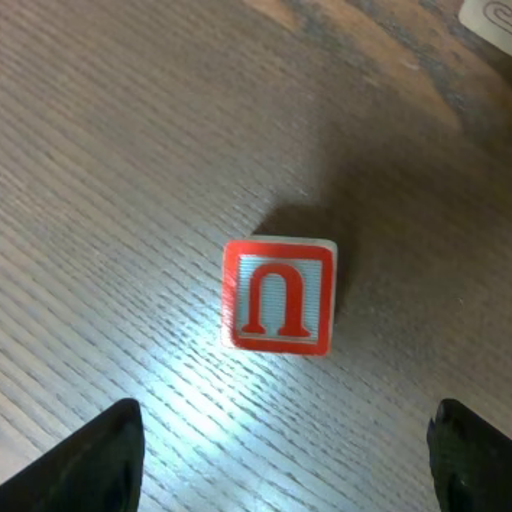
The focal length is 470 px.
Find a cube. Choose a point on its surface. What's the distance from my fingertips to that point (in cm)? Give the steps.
Where the fingertips would meet: at (278, 427), depth: about 9.5 cm
Cube: at (281, 268), depth: about 12.6 cm
Ahead = object depth - fingertip depth = 12.6 - 9.5 = 3.1 cm
Right of the fingertips: about 0.1 cm
Down from the fingertips: about -3.2 cm
Distance = sqrt(ahead^2 + right^2 + down^2) = sqrt(3.1^2 + 0.1^2 + (-3.2)^2) = 4.5 cm
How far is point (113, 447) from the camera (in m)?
0.082
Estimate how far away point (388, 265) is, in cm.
15.2
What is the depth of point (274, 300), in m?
0.127
